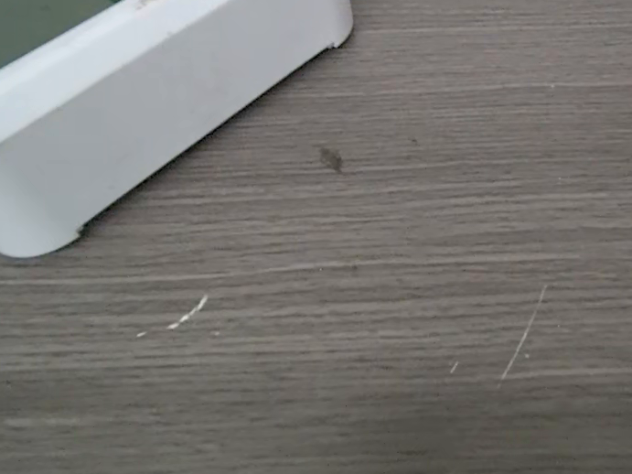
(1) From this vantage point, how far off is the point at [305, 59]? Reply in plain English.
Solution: Estimated at 22.0 cm.
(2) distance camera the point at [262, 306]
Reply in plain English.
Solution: 18.2 cm, roughly.
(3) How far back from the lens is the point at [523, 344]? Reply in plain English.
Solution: Maybe 15.6 cm.
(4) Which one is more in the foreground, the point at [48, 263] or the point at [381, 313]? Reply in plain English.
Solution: The point at [381, 313] is in front.
